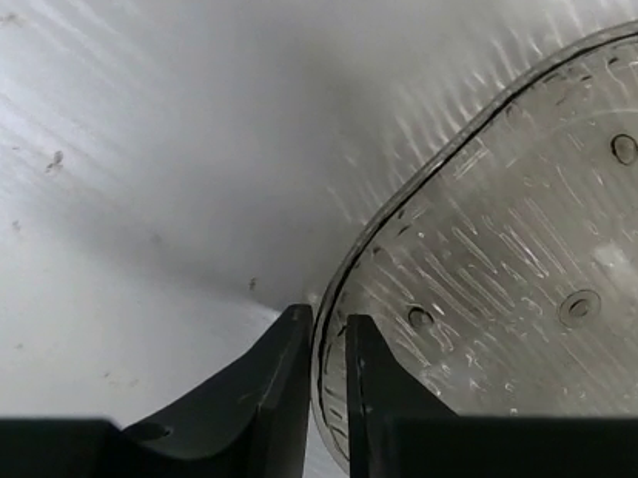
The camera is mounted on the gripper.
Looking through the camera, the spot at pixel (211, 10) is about 12.1 centimeters away.
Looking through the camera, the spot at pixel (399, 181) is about 14.0 centimeters away.
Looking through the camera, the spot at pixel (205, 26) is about 12.2 centimeters away.
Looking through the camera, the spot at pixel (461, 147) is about 13.8 centimeters away.
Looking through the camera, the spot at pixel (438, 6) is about 12.4 centimeters away.
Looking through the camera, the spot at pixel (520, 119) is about 13.7 centimeters away.
